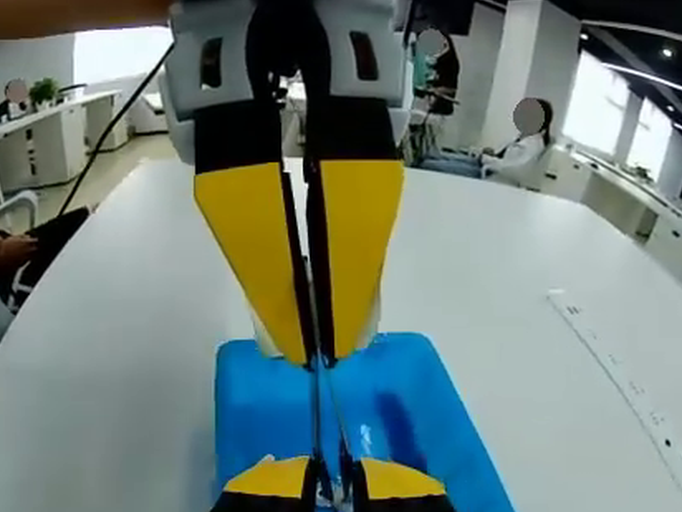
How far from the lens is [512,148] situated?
6.064 feet

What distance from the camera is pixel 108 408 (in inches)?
6.75

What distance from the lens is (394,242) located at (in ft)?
1.373

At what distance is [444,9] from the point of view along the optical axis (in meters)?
1.374

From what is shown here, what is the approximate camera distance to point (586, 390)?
9.46 inches

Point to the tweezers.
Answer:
(316, 420)

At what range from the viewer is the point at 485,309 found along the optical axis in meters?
0.326

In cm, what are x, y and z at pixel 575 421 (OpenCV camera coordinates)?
(18.9, 12.5, 20.9)

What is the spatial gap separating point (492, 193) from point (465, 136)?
3.918m

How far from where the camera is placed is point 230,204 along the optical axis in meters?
0.079

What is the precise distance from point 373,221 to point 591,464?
0.254 metres

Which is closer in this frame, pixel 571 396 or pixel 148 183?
pixel 571 396

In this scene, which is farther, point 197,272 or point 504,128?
point 504,128

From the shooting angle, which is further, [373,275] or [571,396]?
[571,396]

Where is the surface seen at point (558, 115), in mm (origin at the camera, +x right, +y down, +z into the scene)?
(2604, -1797, 3405)

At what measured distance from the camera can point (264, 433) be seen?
0.180 meters

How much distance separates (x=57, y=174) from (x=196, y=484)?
3494 millimetres

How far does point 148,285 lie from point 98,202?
2426mm
